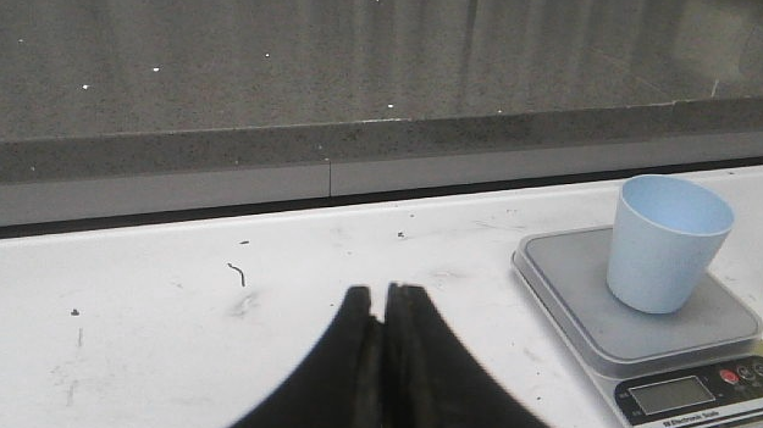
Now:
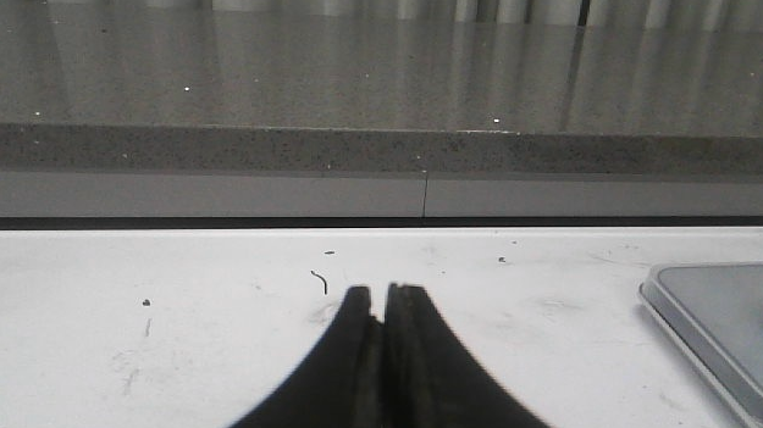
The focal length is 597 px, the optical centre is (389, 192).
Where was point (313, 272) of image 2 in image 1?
[230, 265]
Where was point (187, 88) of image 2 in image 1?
[85, 86]
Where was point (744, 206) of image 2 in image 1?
[606, 164]
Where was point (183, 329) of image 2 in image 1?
[114, 336]
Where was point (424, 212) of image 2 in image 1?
[329, 192]
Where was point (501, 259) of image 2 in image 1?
[400, 234]
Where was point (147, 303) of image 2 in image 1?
[75, 312]
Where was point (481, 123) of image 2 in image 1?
[377, 110]
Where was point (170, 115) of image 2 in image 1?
[72, 123]
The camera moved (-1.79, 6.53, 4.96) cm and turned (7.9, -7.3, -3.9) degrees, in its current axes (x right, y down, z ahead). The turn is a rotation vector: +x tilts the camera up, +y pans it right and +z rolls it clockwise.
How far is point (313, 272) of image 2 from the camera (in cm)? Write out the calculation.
Same point in image 1: (230, 265)
Lens distortion: small
Corrected for the turn = (230, 265) rotated by (-7.9, 7.3, 3.9) degrees = (299, 339)
Shift in y = 339 - 272 = 67 px
Pixels from centre = 339 - 192 = 147 px
Depth = (focal length * move down - pixels from centre * move ahead) / shift = (597 * 6.53 - 147 * 4.96) / 67 = (3898.41 - 729.12) / 67 = 3169.29 / 67 = 47.3 cm
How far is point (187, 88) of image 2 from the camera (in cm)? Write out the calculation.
Same point in image 1: (85, 86)
Lens distortion: small
Corrected for the turn = (85, 86) rotated by (-7.9, 7.3, 3.9) degrees = (184, 156)
Shift in y = 156 - 88 = 68 px
Pixels from centre = 156 - 192 = -36 px
Depth = (focal length * move down - pixels from centre * move ahead) / shift = (597 * 6.53 - (-36) * 4.96) / 68 = (3898.41 - (-178.56)) / 68 = 4076.97 / 68 = 60.0 cm
